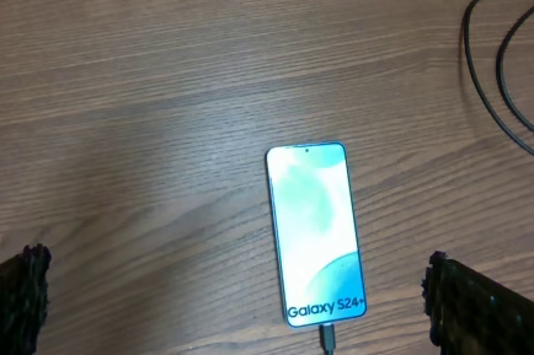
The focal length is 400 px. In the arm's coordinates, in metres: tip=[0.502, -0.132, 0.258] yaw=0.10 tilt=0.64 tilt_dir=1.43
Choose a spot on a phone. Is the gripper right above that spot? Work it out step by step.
Phone: at (322, 289)
Where the gripper would land: (186, 220)
Error right in the image ≈ 0.121 m
Error up in the image ≈ -0.059 m
Image right, in the arm's axes = (cos(yaw), sin(yaw)) = (cos(0.10), sin(0.10)) = (0.995, 0.100)
Image up, in the arm's axes = (-sin(yaw), cos(yaw)) = (-0.100, 0.995)
Move = error right × image right + error up × image up = 0.121 × (0.995, 0.100) + (-0.059) × (-0.100, 0.995) = (0.126, -0.047) m
Goal = tip + move = (0.502, -0.132) + (0.126, -0.047) = (0.628, -0.179) m
Distance to move = √(0.126² + (-0.047)²) = 0.134 m
Lined up (within 0.02 m)? 0.134 ≥ 0.02, so no
